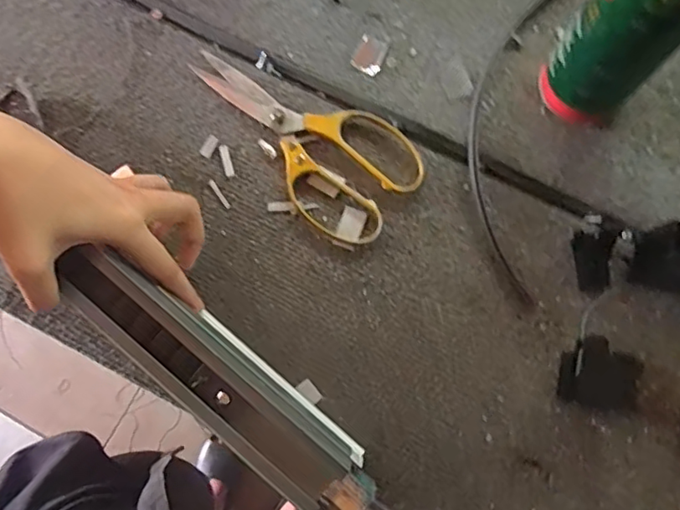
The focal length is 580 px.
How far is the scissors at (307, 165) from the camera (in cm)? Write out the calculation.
Edge pixels: (190, 65), (382, 226)
True span parallel to the image plane: about 19.0 cm
Span in pixels = sqrt((382 - 190)^2 + (226 - 65)^2) = 251 px
Depth = focal length * true span / span in pixels = 580 * 19.0 / 251 = 43.9 cm
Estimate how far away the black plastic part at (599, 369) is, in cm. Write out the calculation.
Edge pixels: (557, 373), (642, 373)
True span parallel to the image plane: about 5.7 cm
Span in pixels = 642 - 557 = 85 px
Depth = focal length * true span / span in pixels = 580 * 5.7 / 85 = 38.9 cm
